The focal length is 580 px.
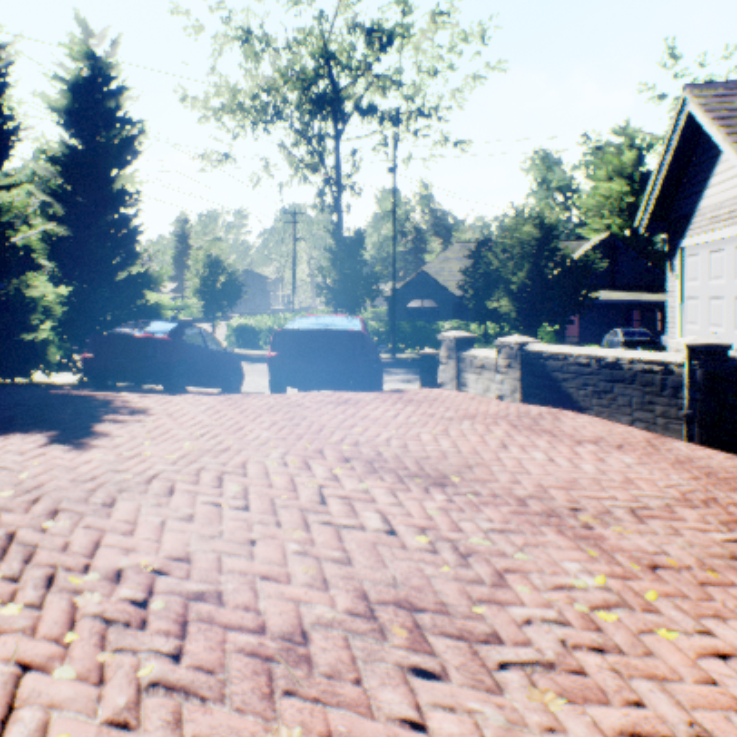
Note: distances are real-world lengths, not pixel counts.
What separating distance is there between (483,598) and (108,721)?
194cm

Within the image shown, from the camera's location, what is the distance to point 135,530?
3.71 meters

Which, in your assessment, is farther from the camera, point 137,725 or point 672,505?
point 672,505

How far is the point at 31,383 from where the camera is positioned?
14.0 m

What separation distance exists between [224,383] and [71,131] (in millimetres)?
10934

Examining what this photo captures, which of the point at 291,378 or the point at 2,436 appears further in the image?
the point at 291,378

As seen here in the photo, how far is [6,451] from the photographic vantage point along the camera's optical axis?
5249mm

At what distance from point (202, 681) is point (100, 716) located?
16.0 inches

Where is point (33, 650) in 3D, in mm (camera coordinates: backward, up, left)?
(-2522, -1228, 1477)

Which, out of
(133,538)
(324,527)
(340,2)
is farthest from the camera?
(340,2)

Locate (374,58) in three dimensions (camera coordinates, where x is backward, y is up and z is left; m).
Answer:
(-31.98, 17.86, -0.31)

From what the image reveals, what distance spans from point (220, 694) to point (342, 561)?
1.24 metres

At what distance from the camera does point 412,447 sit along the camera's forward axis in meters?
5.98

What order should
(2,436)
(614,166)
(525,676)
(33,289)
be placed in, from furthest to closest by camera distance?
(614,166) > (33,289) > (2,436) > (525,676)

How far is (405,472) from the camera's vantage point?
5.22 meters

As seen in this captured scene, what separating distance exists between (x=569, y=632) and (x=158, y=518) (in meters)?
2.51

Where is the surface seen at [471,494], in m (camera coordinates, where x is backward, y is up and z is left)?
(-4.85, -0.96, -0.76)

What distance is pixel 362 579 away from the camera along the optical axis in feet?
11.2

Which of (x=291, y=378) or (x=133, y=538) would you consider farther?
(x=291, y=378)

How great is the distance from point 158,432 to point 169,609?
3.54m

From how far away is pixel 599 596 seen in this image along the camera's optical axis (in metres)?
3.53

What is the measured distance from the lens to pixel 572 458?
19.8 feet

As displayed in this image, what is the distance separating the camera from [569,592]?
353 centimetres
